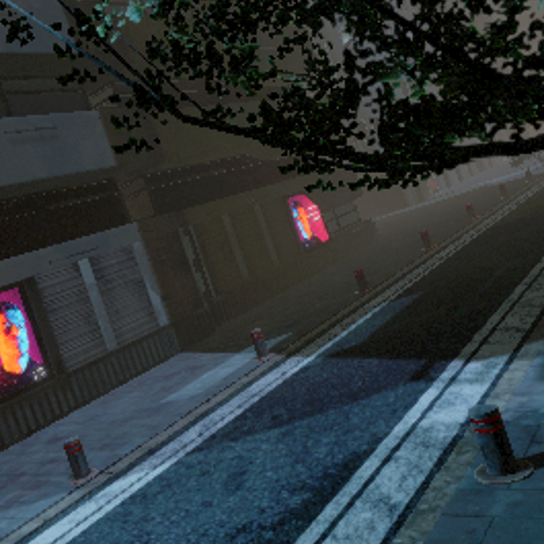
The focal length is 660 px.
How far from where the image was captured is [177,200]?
2080cm

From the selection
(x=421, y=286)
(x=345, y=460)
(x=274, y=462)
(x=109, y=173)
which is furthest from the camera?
(x=109, y=173)

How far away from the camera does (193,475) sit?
7.97 metres

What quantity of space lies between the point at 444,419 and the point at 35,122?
433 inches

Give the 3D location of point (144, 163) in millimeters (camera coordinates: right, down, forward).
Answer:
(-3539, -2967, 17511)

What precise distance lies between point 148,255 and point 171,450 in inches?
313

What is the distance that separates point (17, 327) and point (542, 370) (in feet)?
30.5

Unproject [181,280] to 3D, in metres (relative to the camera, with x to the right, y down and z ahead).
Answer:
(-2.47, 0.21, 17.17)

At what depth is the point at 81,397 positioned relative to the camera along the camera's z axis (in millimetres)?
13593

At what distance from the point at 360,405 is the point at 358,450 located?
1.47 m

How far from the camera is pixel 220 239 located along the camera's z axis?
65.1ft

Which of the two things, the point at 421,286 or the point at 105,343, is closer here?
the point at 105,343

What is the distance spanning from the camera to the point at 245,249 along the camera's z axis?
20.8 meters

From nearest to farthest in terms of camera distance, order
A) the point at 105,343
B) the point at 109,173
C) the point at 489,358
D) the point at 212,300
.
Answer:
the point at 489,358 → the point at 105,343 → the point at 109,173 → the point at 212,300

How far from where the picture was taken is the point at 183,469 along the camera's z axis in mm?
8276

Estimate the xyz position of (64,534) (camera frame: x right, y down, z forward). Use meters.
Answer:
(-2.38, 2.99, 7.21)

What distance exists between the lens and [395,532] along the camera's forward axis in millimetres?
5589

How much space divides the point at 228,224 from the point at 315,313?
5.29 m

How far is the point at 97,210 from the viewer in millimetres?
17085

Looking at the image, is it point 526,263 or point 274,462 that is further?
point 526,263

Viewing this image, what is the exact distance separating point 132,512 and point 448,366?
4.61 metres

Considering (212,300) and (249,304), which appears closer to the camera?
(212,300)

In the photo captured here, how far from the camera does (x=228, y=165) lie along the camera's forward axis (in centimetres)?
2363
